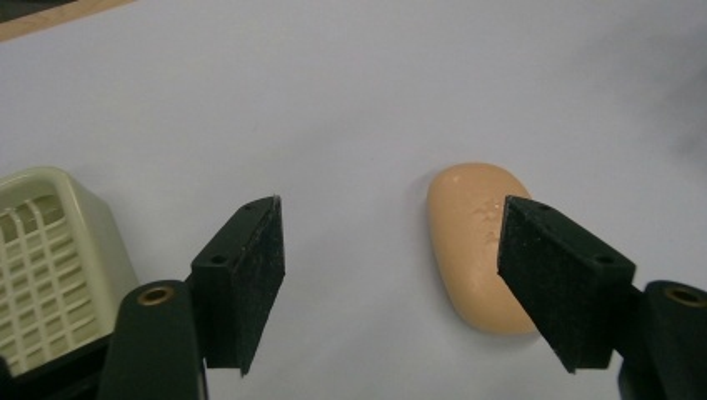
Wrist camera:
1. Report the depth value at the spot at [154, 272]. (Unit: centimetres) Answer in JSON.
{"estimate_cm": 18.5}
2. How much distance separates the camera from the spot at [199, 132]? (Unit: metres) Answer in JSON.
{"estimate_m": 0.235}
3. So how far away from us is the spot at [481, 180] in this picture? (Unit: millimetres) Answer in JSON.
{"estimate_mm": 192}
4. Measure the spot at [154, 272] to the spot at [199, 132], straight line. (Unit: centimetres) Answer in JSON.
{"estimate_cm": 9.5}
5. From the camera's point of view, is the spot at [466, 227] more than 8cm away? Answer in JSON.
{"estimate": true}
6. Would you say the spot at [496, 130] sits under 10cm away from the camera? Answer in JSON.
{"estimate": false}
